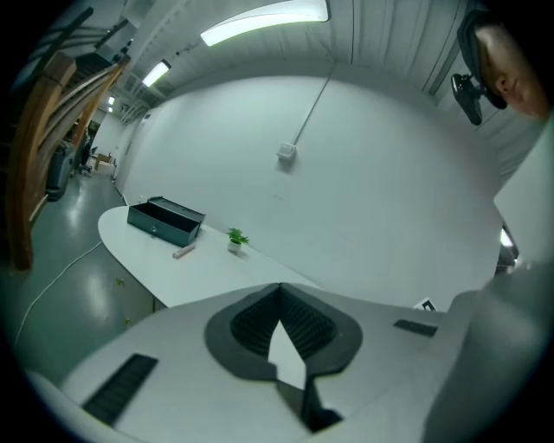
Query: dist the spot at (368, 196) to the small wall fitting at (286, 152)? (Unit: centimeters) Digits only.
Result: 49.6
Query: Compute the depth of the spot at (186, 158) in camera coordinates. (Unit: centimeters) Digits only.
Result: 99.6
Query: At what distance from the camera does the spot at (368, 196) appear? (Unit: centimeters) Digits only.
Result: 58.0
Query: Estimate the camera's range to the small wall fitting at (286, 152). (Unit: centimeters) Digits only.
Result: 67.9
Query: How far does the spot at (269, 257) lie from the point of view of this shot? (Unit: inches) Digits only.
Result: 27.2
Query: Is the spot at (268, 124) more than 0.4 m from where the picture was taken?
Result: yes
